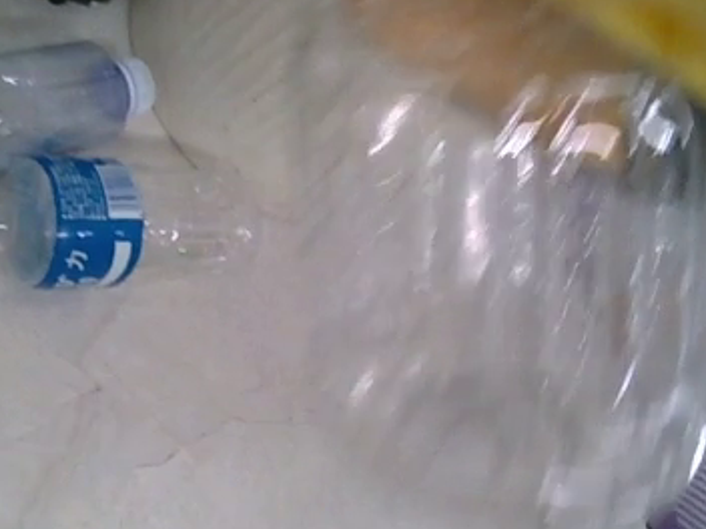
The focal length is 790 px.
Question: Looking at this photo, what's the depth of the spot at pixel x=25, y=443, in millimetres? Leave out the unit.
Answer: 362

Question: Please report the distance between the lens and the spot at pixel x=215, y=365. Give it in millimetres. Leave out the unit.
Answer: 448

Question: Please tell me the depth of the spot at pixel x=151, y=179 as seen from the camera. Give it in millimetres. Leave out the unit.
Answer: 399

Question: Looking at this photo, is the spot at pixel x=239, y=485 farther from the camera than the spot at pixel x=3, y=155? Write 1 for yes and 0 for no.
Answer: 1

